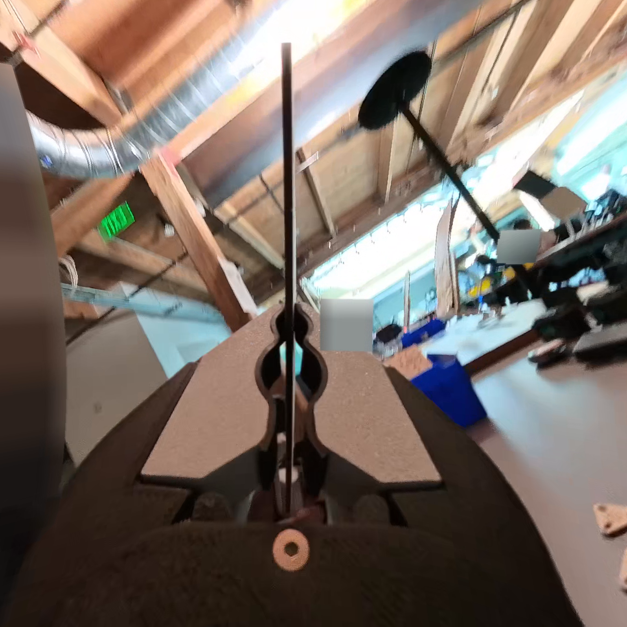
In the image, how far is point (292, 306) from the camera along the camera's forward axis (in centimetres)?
12.5

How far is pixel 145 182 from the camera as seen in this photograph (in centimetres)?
312.5

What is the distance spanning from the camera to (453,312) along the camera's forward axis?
1.23m

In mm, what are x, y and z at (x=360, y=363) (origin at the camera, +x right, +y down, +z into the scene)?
(14, 16, 96)

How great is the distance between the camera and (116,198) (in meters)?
2.46

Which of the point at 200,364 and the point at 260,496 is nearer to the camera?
the point at 200,364

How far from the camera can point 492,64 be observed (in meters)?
4.76

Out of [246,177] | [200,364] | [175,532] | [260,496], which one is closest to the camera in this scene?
[175,532]

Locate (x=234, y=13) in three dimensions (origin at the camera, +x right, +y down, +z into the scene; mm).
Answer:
(-572, -2079, 2307)

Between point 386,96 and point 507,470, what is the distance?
1825mm

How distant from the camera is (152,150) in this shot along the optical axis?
6.667 feet

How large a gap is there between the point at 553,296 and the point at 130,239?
4128mm

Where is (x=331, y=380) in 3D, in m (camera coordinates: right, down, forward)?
(0.004, 0.019, 0.088)

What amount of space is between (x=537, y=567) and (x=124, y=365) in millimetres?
4885

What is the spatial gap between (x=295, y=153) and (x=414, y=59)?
9.279 feet

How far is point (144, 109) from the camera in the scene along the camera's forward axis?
6.263 feet

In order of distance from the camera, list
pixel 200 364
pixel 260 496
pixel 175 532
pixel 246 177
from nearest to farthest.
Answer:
pixel 175 532
pixel 200 364
pixel 260 496
pixel 246 177

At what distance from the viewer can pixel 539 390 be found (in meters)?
0.48

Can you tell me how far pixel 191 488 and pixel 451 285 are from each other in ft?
4.26

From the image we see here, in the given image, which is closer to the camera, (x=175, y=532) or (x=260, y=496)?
(x=175, y=532)

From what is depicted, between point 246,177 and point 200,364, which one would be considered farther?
point 246,177

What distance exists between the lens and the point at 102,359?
13.608 feet

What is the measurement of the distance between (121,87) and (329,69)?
1.56 m
